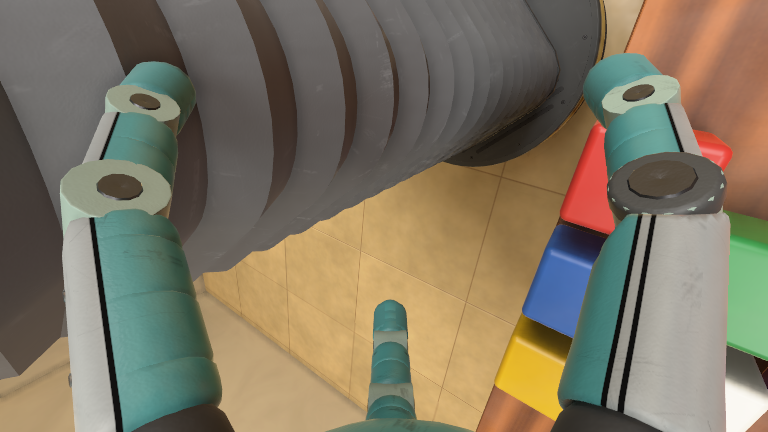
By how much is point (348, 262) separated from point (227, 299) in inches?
60.61

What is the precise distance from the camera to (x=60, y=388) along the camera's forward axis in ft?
6.684

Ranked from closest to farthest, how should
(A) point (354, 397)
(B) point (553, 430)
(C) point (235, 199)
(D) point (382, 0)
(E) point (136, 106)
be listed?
(B) point (553, 430) → (E) point (136, 106) → (C) point (235, 199) → (D) point (382, 0) → (A) point (354, 397)

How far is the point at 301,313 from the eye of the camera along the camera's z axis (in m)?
2.138

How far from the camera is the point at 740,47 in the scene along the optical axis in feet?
0.570

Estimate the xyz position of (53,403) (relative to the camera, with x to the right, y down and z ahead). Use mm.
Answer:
(-1935, 1098, 1957)

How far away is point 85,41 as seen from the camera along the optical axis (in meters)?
0.095

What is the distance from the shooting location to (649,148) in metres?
0.072

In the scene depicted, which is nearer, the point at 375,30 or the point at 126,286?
the point at 126,286

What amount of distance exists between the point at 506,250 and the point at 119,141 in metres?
1.240

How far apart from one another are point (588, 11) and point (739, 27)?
2.040 feet

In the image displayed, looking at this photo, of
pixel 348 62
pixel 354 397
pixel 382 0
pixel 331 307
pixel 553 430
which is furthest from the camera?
pixel 354 397

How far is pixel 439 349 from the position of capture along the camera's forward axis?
1.556 m

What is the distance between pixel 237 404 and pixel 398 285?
137.3 centimetres

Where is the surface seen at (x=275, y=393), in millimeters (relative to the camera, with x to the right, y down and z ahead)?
(-697, 1139, 2145)

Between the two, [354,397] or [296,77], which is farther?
[354,397]

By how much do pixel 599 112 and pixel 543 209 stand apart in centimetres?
108.3

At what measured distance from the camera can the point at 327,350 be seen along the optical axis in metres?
2.112

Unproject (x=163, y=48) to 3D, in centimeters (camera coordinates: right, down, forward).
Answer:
(-7.6, -5.8, 11.5)

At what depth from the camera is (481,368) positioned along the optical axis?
1.452m

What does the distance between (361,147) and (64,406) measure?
277.9 cm

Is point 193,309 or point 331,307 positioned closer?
point 193,309

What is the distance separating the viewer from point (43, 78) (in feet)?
0.300
